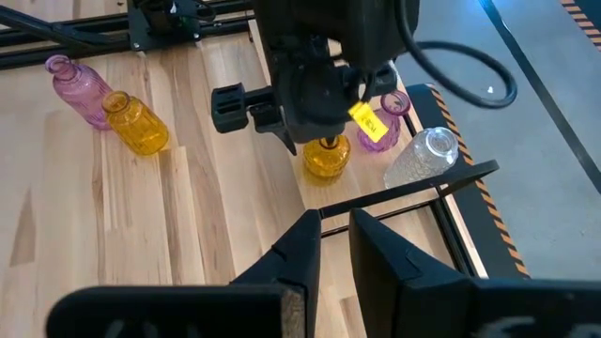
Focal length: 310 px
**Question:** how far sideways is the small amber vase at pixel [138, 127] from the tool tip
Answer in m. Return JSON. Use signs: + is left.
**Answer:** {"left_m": 0.255}

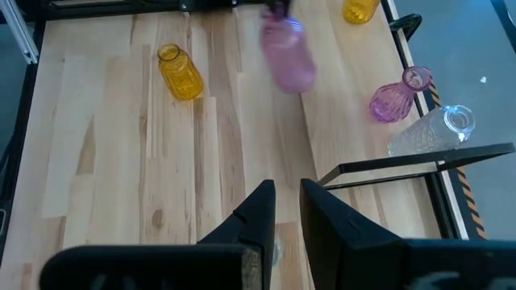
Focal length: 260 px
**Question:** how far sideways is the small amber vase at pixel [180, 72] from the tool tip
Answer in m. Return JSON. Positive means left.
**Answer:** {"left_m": 0.152}

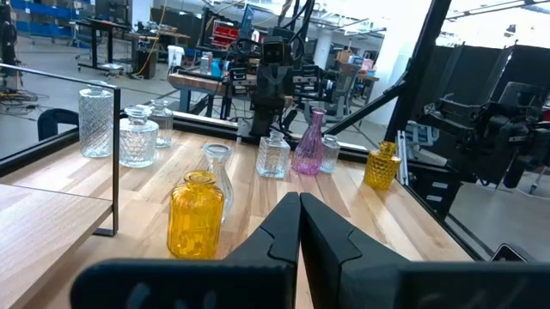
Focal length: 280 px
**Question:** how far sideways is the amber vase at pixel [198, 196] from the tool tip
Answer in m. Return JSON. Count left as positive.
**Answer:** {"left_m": 0.096}

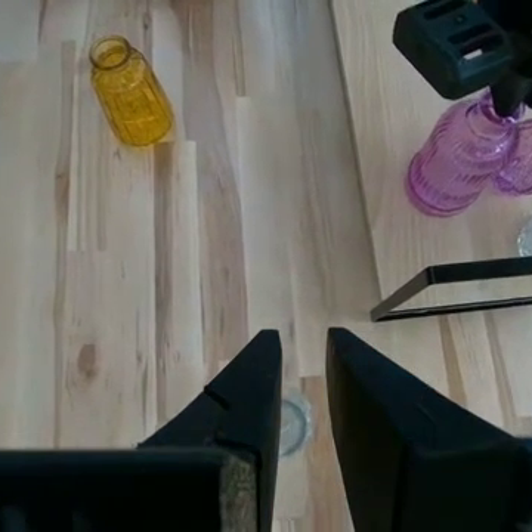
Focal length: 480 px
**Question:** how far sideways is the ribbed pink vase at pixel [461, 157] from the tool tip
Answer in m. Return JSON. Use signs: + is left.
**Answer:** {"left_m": -0.139}

